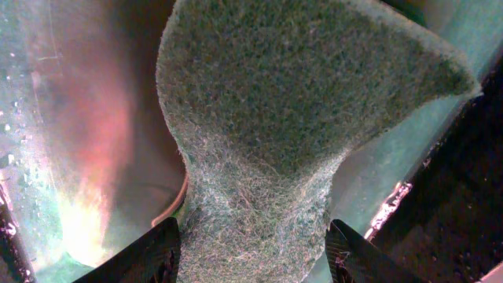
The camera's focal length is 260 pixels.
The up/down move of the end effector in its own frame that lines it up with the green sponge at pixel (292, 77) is 0.058 metres up.
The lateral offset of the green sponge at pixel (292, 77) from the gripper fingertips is 0.012 metres to the right.
